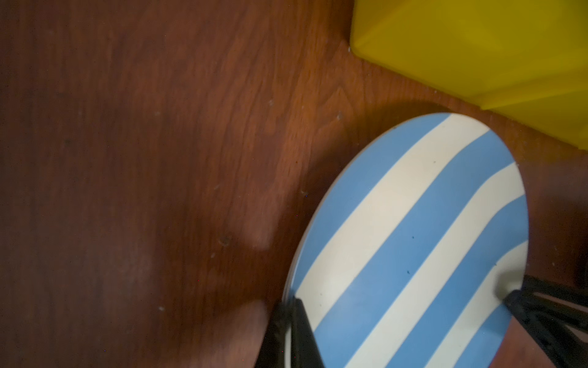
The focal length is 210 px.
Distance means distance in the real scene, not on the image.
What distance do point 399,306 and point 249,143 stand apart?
129mm

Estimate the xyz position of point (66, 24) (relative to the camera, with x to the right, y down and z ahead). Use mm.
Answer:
(-71, -50, 66)

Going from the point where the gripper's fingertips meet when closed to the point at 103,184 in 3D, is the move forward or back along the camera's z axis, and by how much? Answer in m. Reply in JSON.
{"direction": "back", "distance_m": 0.019}

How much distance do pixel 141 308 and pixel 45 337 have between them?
0.030 metres

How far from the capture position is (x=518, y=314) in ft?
0.526

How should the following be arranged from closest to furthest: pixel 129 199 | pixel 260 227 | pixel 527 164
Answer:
pixel 129 199, pixel 260 227, pixel 527 164

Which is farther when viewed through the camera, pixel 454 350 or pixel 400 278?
pixel 454 350

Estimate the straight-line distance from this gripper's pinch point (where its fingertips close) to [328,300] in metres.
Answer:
0.027

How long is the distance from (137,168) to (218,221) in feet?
0.118

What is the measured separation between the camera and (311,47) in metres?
0.097

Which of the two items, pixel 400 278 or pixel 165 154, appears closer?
pixel 165 154

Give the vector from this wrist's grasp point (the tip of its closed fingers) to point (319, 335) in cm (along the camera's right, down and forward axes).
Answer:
(1.7, 2.0, 1.6)

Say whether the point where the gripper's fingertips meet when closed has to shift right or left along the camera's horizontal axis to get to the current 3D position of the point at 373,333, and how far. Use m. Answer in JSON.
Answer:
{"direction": "right", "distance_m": 0.052}

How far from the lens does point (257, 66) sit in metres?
0.089

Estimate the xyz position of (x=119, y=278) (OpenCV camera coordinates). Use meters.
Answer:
(-0.066, 0.032, 0.080)

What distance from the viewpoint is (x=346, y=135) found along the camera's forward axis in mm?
110

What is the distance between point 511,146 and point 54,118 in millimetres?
275

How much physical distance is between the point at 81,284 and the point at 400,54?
0.546 feet

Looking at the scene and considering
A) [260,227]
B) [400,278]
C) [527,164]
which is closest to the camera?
[260,227]

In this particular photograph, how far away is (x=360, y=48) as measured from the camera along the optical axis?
0.334 feet

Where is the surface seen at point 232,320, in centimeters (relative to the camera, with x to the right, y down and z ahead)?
(-2.7, 5.8, 10.0)

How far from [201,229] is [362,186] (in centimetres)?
8.2

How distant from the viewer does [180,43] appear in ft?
0.256

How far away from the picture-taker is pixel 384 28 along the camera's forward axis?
89 millimetres

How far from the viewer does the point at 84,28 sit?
0.068 metres

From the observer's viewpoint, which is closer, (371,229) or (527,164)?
(371,229)

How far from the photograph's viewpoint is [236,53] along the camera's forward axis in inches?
3.37
